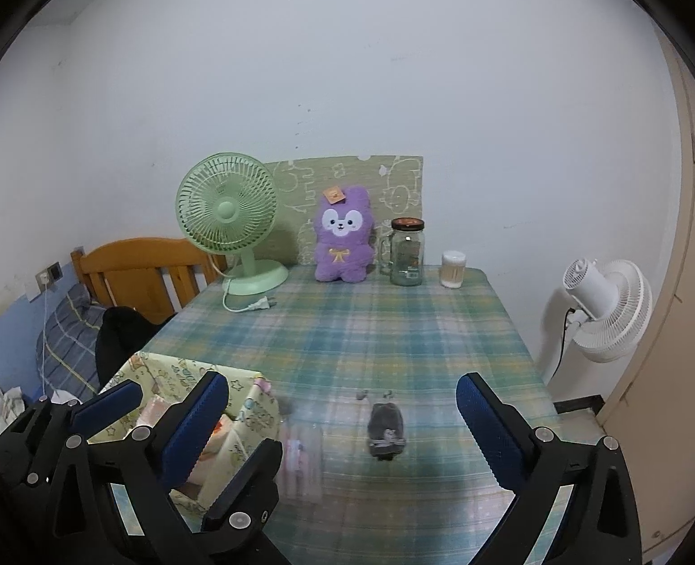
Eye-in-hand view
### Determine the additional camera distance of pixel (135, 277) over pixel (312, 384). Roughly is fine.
0.47 m

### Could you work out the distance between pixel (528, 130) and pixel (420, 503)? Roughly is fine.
0.78 m

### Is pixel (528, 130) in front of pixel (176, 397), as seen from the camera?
No

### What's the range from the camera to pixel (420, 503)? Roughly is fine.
0.20 m

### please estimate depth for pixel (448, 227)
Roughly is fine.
0.66 m

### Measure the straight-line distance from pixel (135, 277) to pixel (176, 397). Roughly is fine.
0.82 m

